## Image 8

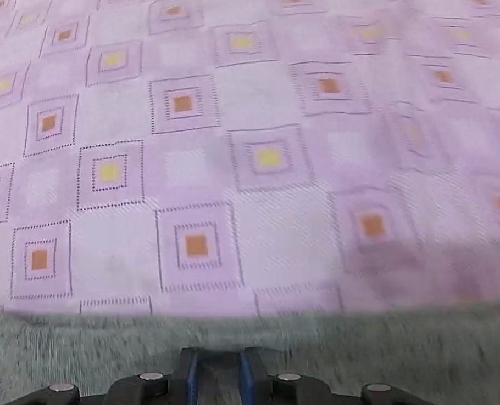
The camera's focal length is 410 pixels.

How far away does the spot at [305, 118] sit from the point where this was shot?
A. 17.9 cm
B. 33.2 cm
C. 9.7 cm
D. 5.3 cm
A
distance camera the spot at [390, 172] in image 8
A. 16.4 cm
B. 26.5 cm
A
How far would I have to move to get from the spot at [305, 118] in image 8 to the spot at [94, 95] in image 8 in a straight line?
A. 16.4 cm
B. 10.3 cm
B
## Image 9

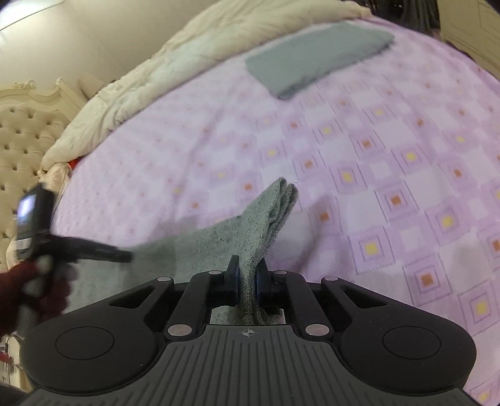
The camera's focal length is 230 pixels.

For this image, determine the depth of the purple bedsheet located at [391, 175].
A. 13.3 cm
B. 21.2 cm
B
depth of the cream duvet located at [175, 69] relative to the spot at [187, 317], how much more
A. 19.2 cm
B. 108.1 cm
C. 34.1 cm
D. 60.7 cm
D
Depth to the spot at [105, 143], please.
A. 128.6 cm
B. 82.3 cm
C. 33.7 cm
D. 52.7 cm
B
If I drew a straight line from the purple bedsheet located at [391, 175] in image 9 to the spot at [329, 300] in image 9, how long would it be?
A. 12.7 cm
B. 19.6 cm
B
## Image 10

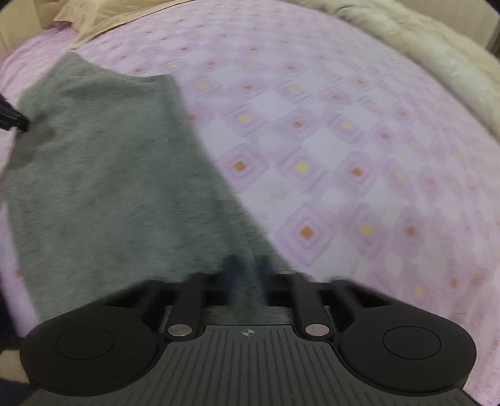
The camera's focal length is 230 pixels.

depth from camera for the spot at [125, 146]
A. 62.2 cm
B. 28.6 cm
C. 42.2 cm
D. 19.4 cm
D
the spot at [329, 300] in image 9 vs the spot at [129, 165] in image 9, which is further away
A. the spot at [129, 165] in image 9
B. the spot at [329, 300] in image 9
A
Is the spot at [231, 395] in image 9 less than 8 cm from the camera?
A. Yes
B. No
A
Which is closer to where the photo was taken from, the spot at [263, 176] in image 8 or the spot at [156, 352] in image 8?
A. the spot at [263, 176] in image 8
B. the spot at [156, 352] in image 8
B
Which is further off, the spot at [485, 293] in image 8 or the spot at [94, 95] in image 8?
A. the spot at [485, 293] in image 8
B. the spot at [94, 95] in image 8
B
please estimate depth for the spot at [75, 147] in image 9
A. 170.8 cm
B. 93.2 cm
B
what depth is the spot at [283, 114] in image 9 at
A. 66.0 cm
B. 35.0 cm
B
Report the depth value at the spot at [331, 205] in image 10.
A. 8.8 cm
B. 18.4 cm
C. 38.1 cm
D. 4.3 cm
B
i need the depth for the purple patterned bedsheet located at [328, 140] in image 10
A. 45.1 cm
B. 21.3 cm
B
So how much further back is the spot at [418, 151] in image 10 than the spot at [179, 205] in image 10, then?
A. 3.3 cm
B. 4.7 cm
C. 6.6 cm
B
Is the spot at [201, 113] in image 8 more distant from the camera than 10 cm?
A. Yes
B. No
A
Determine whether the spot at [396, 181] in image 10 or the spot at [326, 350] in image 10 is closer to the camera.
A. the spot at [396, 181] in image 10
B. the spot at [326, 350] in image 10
B
